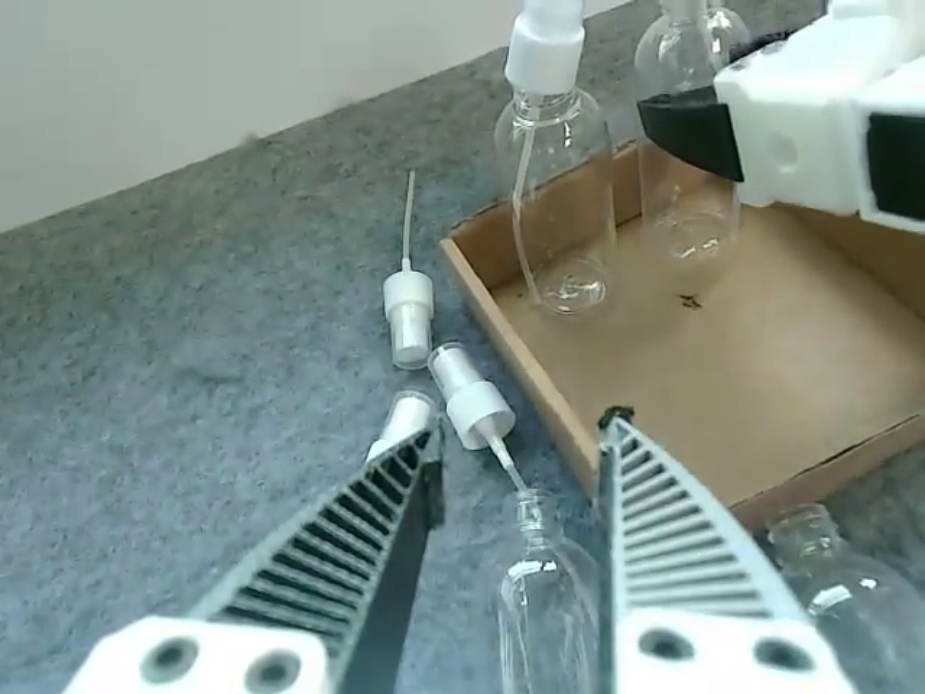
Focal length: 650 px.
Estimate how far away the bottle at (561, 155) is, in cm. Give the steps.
Real size: about 4.1 cm
Opposite edges: (495, 159), (611, 153)
Apparent size = sqrt((611 - 495)^2 + (159 - 153)^2) = 116 px
Depth = focal length * real size / apparent size = 650 * 4.1 / 116 = 23.0 cm
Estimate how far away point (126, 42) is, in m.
0.367
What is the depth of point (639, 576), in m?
0.096
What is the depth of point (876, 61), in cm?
15.1
